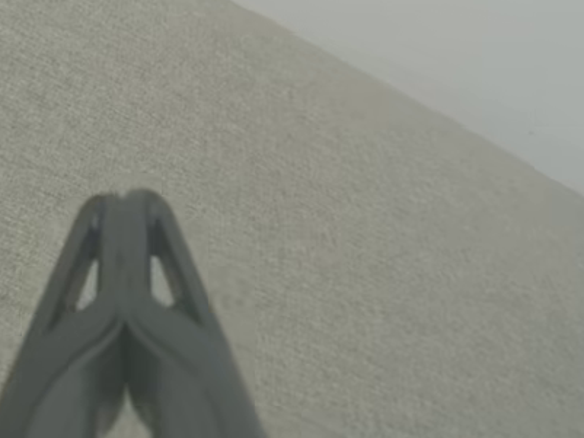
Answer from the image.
Input: Does the camera see the spot at (508, 283) at a greater distance than the spot at (9, 99)?
(1) Yes
(2) No
Output: (1)
Input: What depth would a depth sensor at the camera report for the spot at (268, 310)?
(1) 61 mm
(2) 100 mm
(3) 263 mm
(4) 162 mm
Output: (3)
Input: Tell me the distance from the camera to the spot at (491, 3).
(1) 2374 mm
(2) 656 mm
(3) 1007 mm
(4) 1546 mm
Output: (2)
Input: Estimate how far the spot at (360, 54) lies from the spot at (335, 134) in the physical scene.
(1) 317 mm
(2) 147 mm
Output: (1)
Input: Quick sanity check: the spot at (166, 127) more than 100 mm out from the camera?
(1) No
(2) Yes
Output: (2)
Input: So which is further, the spot at (335, 134) or the spot at (360, 54)?
(1) the spot at (335, 134)
(2) the spot at (360, 54)
Output: (2)
Input: Calculate the distance from the spot at (9, 99) to the spot at (491, 3).
(1) 510 mm
(2) 818 mm
Output: (1)
